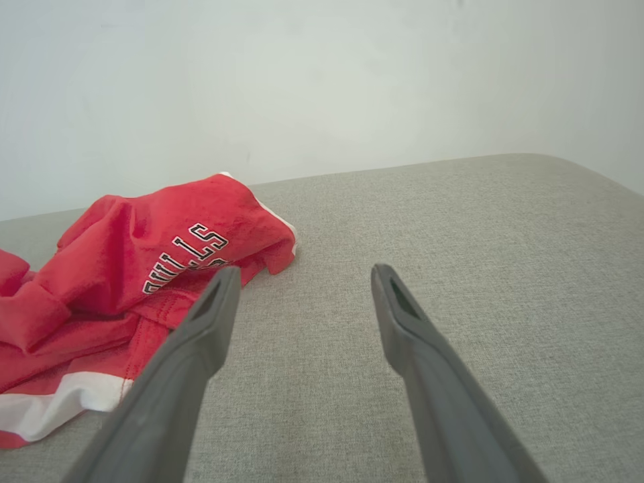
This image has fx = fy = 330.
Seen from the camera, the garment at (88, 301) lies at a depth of 0.193 metres.
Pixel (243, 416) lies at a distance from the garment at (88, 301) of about 0.118 metres.
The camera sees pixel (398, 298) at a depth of 0.095 metres.
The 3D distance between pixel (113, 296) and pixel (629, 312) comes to 0.335 metres.
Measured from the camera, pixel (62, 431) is 0.184 metres away.
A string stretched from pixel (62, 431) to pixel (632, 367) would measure 0.342 metres.
